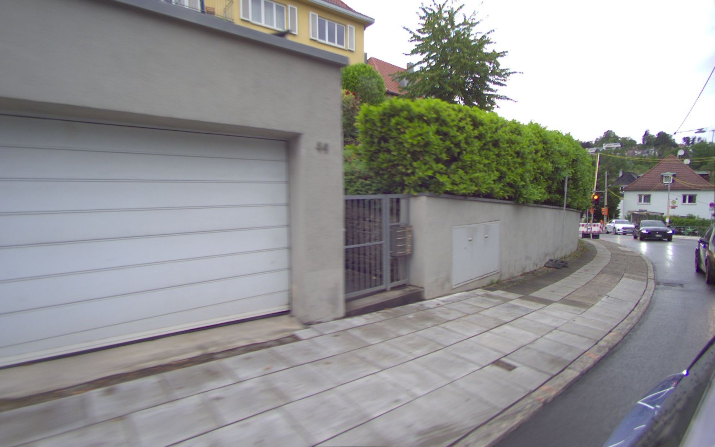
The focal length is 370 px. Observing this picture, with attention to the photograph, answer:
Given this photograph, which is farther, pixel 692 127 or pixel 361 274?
pixel 692 127

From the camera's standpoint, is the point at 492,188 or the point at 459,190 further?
the point at 492,188

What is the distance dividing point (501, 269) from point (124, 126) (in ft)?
23.5

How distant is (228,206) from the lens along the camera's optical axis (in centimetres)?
420

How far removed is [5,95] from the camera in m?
2.71

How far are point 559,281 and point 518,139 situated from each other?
123 inches

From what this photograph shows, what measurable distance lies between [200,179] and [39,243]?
1.47 meters

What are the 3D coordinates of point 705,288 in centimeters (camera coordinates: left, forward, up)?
(-790, 827, -148)

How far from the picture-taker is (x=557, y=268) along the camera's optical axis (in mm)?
9969

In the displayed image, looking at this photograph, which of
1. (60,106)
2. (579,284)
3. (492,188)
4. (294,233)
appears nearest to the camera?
(60,106)

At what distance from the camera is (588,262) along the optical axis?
451 inches

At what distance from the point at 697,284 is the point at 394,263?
310 inches

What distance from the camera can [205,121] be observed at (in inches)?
146

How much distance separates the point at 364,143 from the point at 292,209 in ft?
7.94

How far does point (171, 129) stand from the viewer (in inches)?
149

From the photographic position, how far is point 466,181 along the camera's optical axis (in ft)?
21.5

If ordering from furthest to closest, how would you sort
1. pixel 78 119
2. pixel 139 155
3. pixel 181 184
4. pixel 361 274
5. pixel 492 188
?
pixel 492 188, pixel 361 274, pixel 181 184, pixel 139 155, pixel 78 119

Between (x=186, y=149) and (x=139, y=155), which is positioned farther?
(x=186, y=149)

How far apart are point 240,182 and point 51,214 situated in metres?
1.74

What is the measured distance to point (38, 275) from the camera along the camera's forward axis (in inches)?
125

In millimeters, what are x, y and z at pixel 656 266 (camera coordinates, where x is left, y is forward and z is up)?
(-9287, 11296, -1406)

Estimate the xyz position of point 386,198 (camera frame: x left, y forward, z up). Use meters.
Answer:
(-0.63, 6.87, 0.36)

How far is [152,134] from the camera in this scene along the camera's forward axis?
12.1 ft
